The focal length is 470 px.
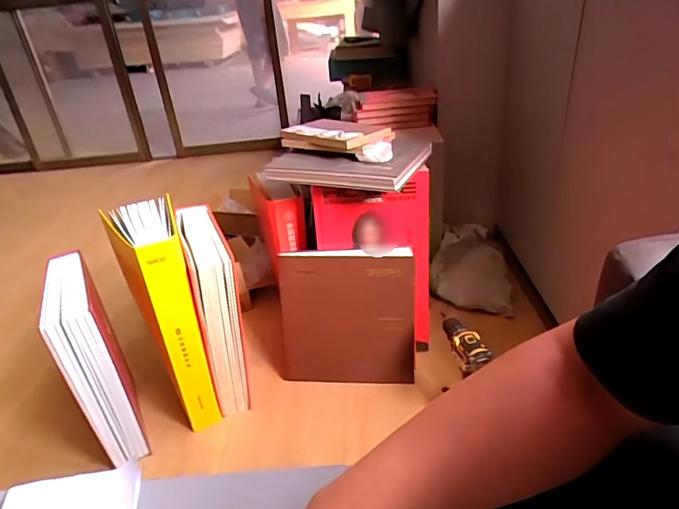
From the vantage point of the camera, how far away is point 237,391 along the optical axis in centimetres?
117.2

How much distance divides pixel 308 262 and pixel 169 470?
1.924 ft

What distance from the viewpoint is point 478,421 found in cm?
34.9

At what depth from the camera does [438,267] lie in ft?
4.90

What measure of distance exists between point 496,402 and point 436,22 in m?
1.11

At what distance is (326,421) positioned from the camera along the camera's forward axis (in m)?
1.21

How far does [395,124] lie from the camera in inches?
58.53

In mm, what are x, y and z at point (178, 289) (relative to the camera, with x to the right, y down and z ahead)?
(-340, 74, 998)

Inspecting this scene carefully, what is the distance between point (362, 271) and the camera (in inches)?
45.76

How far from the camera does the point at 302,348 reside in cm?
125.8

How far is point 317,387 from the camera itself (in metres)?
1.25

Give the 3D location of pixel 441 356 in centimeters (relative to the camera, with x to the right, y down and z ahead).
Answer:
(31.4, 31.1, 144.6)

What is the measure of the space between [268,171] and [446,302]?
675mm

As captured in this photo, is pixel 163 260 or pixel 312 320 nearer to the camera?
pixel 163 260

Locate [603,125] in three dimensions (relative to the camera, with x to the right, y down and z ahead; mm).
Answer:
(712, -349, 1277)

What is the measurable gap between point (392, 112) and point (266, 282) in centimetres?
72.2

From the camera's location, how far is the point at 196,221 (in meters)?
1.18

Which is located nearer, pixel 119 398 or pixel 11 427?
pixel 119 398

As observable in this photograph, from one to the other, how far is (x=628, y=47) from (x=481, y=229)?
2.168 ft

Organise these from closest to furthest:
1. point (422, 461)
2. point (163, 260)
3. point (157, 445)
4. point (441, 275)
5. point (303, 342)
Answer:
point (422, 461), point (163, 260), point (157, 445), point (303, 342), point (441, 275)

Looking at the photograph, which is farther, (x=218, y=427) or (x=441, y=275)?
(x=441, y=275)

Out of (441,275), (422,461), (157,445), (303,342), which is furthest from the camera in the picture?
(441,275)

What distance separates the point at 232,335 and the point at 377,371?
38.3 centimetres
